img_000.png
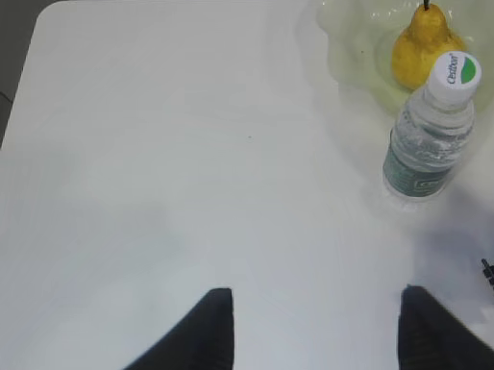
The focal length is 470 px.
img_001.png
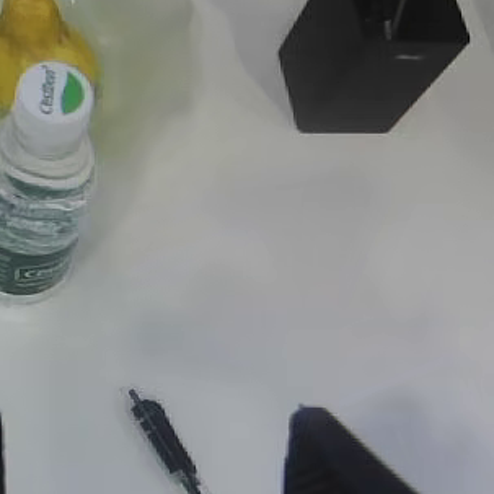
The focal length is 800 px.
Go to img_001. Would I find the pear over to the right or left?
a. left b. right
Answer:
a. left
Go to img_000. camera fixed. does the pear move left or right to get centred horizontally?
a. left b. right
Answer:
a. left
